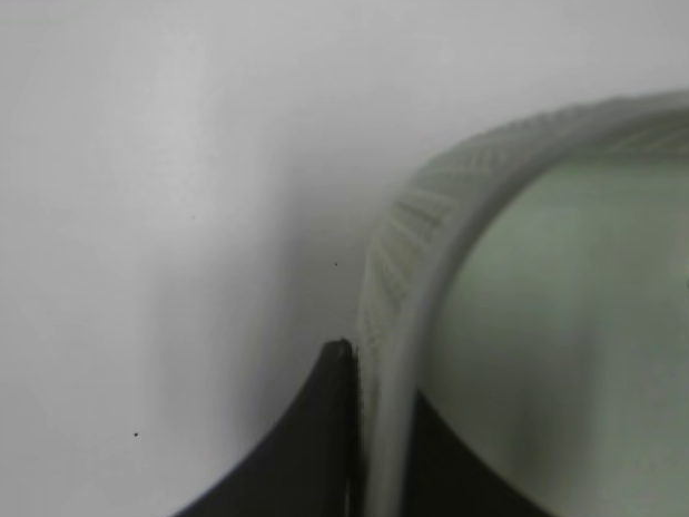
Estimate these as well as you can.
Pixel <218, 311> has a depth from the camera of 22.2 centimeters.
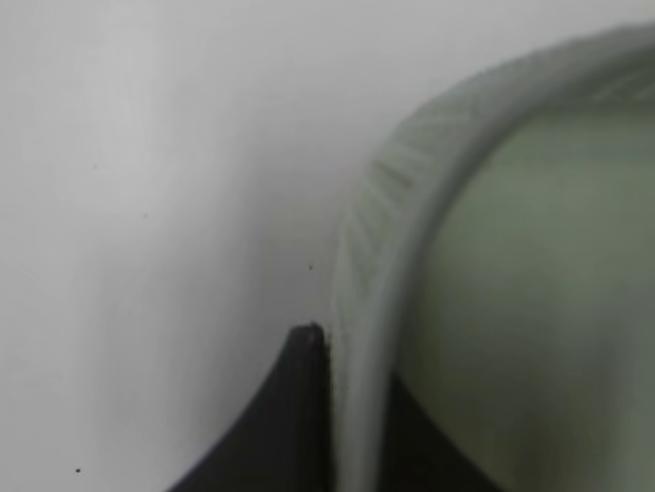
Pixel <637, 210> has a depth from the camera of 18.0 centimeters.
